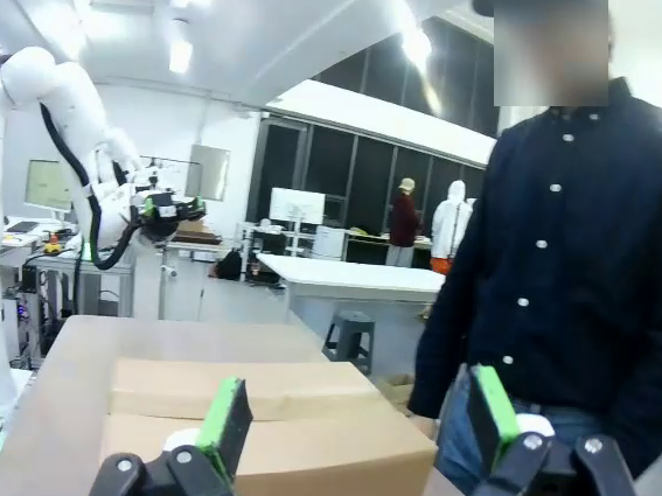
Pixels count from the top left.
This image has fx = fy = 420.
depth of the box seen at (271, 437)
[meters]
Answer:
Roughly 0.36 metres
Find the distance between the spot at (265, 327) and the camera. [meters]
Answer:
Roughly 1.07 metres
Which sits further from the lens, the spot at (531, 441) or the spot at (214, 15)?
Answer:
The spot at (214, 15)
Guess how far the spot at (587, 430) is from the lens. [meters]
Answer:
Roughly 0.46 metres
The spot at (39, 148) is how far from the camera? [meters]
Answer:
Roughly 4.35 metres
